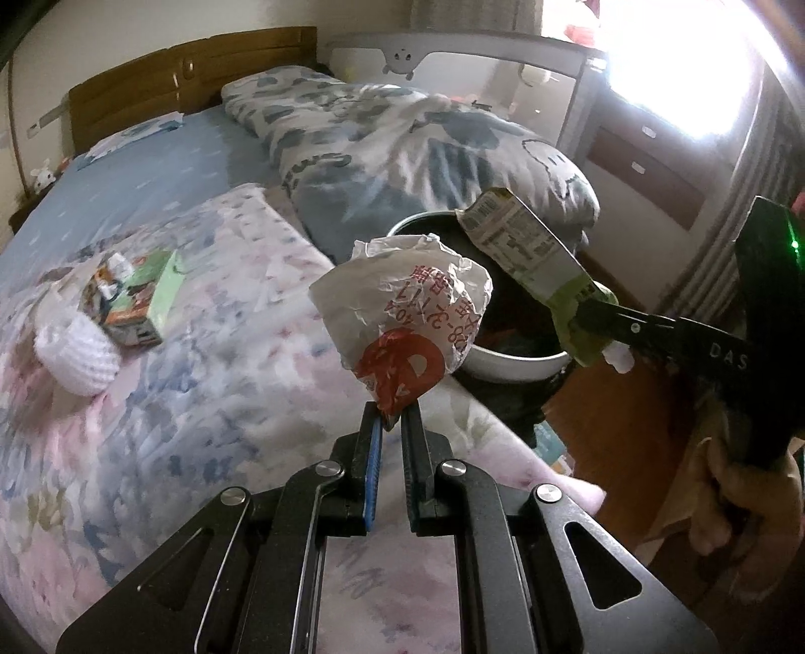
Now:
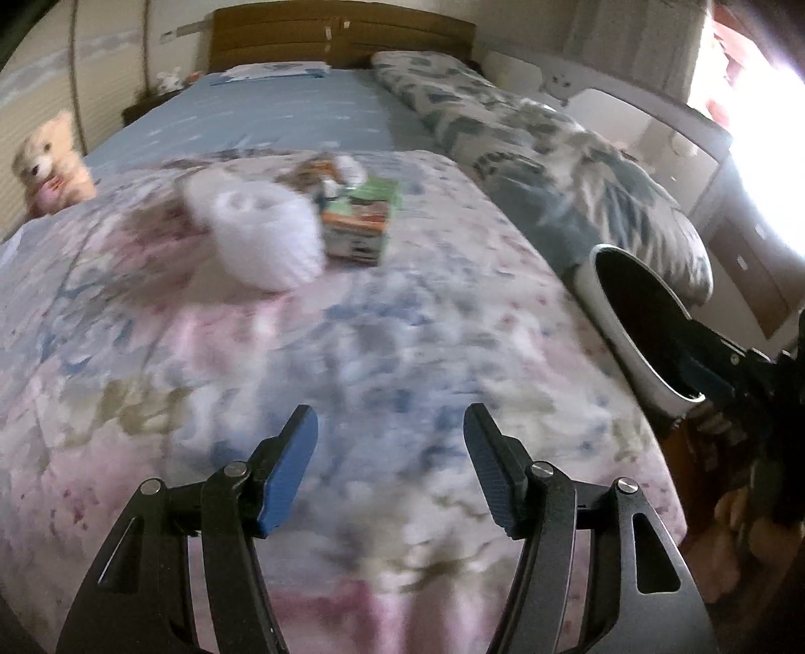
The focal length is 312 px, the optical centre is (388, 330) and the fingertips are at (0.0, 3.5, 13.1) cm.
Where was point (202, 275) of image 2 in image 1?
[57, 394]
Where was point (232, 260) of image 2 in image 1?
[61, 381]
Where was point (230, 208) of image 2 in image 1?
[45, 342]
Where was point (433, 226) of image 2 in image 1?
[216, 277]
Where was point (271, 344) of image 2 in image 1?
[99, 439]
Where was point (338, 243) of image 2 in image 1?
[126, 335]
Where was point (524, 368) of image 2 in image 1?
[288, 400]
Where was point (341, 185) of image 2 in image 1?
[113, 285]
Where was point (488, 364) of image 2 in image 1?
[246, 410]
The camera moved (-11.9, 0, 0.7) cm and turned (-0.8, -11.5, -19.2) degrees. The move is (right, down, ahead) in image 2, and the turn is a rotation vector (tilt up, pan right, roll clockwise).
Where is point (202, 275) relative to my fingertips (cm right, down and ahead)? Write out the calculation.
Same point in image 1: (57, 394)
Lens distortion: too large to triangulate
Estimated depth: about 19.1 cm
Right of the camera: about -13.3 cm
Down from the camera: about -3.9 cm
Offset = (right, down, depth) - fingertips = (-13.3, -3.9, 19.1) - (0.0, 3.5, 13.1) = (-13.3, -7.4, 6.0) cm
Between the fingers? no
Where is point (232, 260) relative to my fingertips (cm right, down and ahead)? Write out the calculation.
Same point in image 1: (61, 381)
Lens distortion: too large to triangulate
Estimated depth: about 16.8 cm
Right of the camera: about -9.4 cm
Down from the camera: about -4.3 cm
Offset = (right, down, depth) - fingertips = (-9.4, -4.3, 16.8) - (0.0, 3.5, 13.1) = (-9.4, -7.8, 3.7) cm
Between the fingers? no
